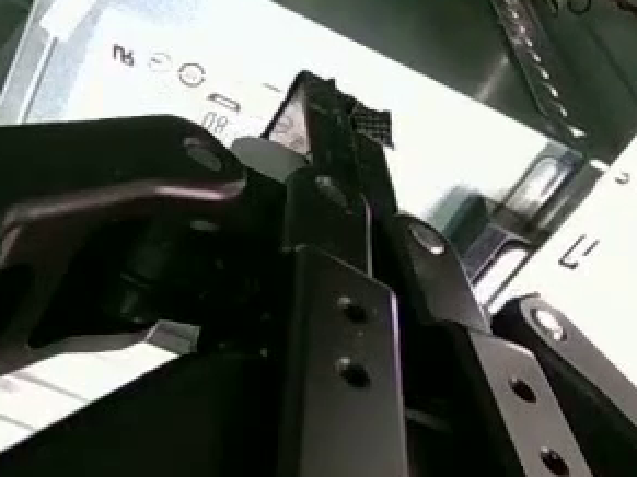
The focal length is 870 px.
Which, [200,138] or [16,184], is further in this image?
[200,138]

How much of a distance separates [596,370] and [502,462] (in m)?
0.038

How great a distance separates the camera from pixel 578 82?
0.861ft

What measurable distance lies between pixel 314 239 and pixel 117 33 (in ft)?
0.377

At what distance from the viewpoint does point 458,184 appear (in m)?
0.227

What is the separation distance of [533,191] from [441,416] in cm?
13.8

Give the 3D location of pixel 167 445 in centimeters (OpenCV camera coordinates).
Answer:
(-1.3, 1.8, 7.6)

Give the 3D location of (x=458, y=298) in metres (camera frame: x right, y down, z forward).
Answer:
(0.018, 0.008, 0.116)

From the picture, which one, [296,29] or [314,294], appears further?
[296,29]

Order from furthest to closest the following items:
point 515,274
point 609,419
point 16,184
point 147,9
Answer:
point 515,274, point 147,9, point 609,419, point 16,184

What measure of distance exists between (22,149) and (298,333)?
0.122 feet

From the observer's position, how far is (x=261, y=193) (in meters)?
0.120

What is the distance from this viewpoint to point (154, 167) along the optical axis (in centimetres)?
10.3

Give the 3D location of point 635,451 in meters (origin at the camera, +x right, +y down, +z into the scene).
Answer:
(0.037, 0.025, 0.106)

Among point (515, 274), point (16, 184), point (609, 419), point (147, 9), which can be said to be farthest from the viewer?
point (515, 274)

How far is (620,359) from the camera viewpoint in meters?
0.482

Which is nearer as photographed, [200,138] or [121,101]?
[200,138]

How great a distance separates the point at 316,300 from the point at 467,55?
161 mm

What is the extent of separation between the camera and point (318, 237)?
0.364ft

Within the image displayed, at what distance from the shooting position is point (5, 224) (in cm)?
8.3

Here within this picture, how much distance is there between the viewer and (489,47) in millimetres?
255

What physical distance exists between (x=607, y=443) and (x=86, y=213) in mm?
68

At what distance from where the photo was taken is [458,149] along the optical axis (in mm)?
221
